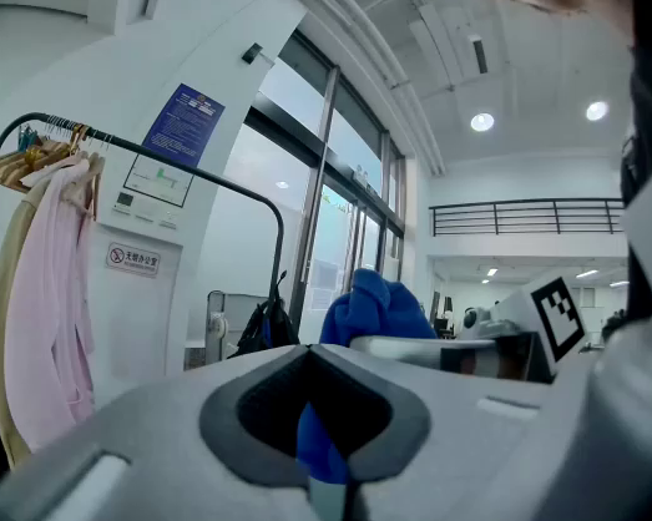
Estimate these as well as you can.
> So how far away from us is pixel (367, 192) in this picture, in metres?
2.50 m
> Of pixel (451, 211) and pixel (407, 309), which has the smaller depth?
pixel (407, 309)
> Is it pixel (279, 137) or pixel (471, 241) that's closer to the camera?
pixel (279, 137)
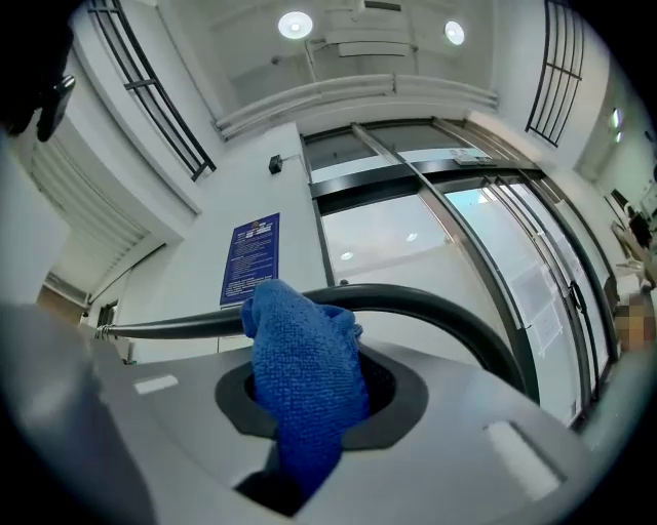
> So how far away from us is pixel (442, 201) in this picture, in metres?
0.93 m
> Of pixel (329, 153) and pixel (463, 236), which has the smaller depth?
pixel (463, 236)
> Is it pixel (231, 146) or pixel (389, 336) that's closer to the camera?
pixel (389, 336)
